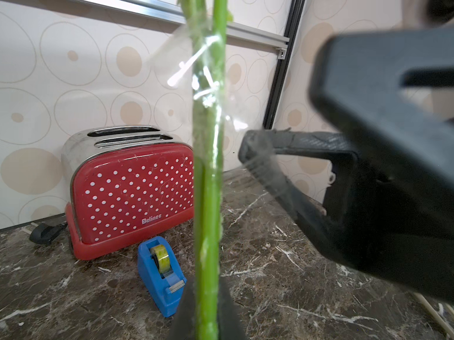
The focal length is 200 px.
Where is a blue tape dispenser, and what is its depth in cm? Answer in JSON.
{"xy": [160, 273], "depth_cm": 33.0}
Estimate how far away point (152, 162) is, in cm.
36.7
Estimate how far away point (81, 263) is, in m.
0.369
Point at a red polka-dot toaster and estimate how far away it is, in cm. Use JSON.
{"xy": [127, 166], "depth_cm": 34.1}
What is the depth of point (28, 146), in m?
0.417
